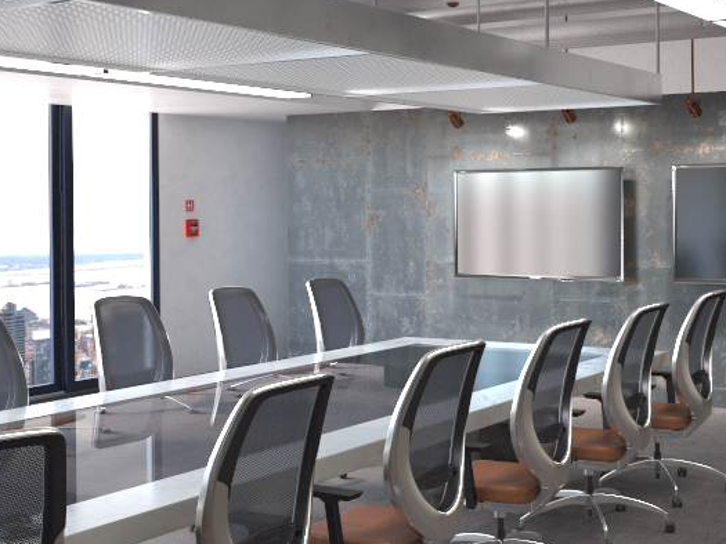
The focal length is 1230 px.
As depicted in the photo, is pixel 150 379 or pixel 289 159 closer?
pixel 150 379

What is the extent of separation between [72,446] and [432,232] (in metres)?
6.63

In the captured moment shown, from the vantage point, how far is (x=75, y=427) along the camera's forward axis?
5.24 metres

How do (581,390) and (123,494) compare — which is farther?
(581,390)

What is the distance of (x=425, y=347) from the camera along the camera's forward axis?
7.83m

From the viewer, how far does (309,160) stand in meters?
11.9

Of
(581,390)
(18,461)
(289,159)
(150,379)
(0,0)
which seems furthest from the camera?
(289,159)

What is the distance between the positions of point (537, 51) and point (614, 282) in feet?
13.8

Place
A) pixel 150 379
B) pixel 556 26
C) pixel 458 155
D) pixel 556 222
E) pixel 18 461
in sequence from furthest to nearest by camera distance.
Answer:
pixel 458 155
pixel 556 222
pixel 556 26
pixel 150 379
pixel 18 461

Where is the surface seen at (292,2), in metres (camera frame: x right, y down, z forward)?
(-0.27, -1.02, 4.63)

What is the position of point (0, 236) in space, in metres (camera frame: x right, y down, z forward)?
(-3.00, -0.30, 10.51)

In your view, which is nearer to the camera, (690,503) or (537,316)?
(690,503)

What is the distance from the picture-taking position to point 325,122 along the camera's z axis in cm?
1177

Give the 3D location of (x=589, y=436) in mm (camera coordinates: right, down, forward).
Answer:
(1163, 847, 6267)

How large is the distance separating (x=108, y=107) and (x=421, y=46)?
20.0ft

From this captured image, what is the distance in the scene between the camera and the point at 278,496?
385 centimetres

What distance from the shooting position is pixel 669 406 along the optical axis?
7.08 metres

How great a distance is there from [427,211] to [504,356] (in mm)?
4047

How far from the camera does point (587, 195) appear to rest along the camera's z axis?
33.2 ft

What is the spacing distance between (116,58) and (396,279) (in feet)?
20.2

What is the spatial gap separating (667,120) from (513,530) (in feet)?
15.7

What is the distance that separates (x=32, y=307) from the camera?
10801mm

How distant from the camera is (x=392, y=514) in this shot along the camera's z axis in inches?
189
